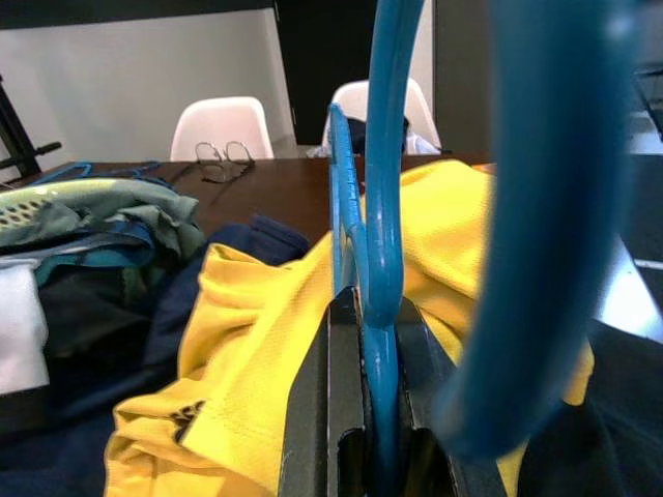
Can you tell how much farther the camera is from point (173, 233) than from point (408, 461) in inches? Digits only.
12.3
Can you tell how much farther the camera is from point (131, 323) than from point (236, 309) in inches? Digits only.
2.3
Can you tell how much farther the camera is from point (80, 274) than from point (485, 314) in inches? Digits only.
9.0
